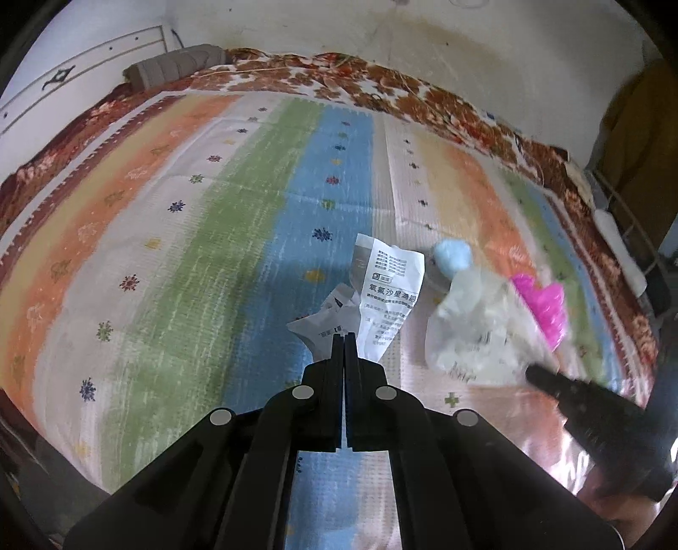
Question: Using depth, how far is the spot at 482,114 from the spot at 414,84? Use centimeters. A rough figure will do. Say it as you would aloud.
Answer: Twenty-nine centimetres

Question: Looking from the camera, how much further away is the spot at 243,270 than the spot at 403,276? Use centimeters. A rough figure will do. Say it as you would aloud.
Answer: Ten centimetres

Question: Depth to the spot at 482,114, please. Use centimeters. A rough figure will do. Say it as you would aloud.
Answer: Seventy-seven centimetres

